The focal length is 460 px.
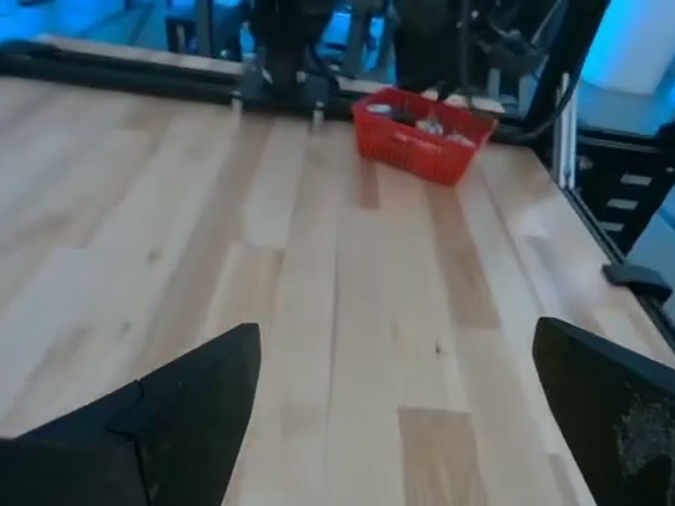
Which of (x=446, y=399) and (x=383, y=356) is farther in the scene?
(x=383, y=356)

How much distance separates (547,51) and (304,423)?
21.88 inches

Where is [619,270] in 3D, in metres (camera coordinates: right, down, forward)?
(0.266, 0.017, 0.414)

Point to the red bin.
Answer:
(422, 118)

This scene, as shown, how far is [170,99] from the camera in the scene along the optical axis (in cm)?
62.1

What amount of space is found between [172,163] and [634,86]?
13.520 feet

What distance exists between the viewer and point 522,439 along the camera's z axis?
0.895ft

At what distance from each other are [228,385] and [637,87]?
4.381 meters

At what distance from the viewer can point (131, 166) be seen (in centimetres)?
47.1

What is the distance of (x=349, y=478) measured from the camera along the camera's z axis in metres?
0.243

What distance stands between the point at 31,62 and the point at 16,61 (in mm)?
19

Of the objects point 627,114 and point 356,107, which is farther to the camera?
point 627,114

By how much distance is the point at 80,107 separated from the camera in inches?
22.31

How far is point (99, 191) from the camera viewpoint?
1.411 feet

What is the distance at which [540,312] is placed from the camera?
0.365 meters

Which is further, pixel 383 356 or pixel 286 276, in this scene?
pixel 286 276

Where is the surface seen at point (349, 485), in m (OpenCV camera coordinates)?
(0.007, 0.124, 0.241)

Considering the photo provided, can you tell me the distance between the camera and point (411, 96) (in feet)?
1.795
